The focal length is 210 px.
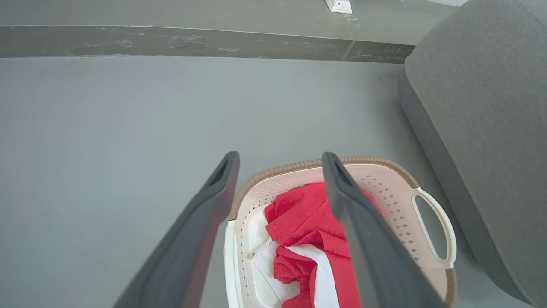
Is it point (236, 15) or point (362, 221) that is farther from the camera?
point (236, 15)

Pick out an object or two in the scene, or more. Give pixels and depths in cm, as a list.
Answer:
- low step [171,40]: 46.5 cm

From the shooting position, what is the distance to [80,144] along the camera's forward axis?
1.224 ft

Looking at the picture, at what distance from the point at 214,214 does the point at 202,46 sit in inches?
20.23

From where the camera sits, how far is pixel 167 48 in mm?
478

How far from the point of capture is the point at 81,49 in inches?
17.13

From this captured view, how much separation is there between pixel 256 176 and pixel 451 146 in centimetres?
40.1

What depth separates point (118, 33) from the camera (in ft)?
1.395

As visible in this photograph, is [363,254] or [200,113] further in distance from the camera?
[200,113]

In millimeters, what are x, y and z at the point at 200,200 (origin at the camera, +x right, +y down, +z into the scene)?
(-27, 20, 78)

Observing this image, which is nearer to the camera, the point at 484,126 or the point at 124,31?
the point at 484,126

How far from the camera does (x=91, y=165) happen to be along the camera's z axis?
14.24 inches

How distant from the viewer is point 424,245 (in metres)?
0.298

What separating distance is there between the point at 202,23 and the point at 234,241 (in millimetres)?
466

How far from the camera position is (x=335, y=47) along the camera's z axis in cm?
57.1

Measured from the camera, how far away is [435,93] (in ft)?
1.389

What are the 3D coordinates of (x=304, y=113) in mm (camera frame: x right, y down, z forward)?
(75, -81, 509)

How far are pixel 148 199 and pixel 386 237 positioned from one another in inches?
15.50
